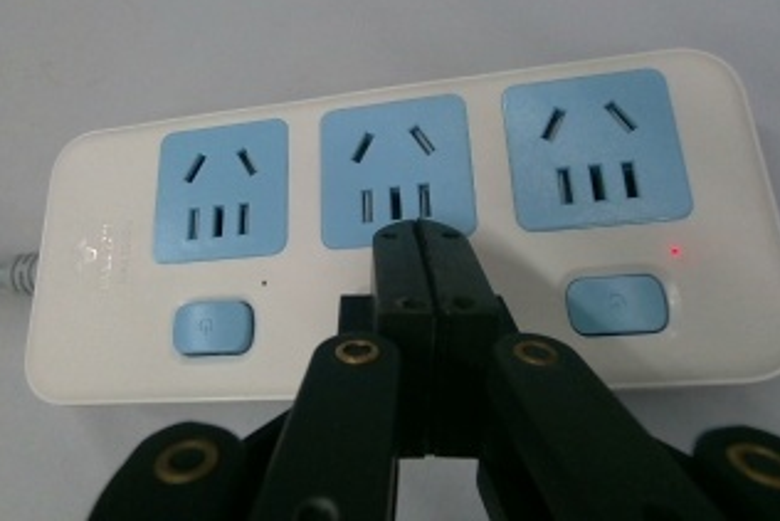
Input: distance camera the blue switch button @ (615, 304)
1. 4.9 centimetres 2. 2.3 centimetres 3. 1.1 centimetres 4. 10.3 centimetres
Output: 4. 10.3 centimetres
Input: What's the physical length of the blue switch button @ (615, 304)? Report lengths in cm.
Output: 1.8 centimetres
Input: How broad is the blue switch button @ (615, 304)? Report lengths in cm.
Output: 1.1 centimetres
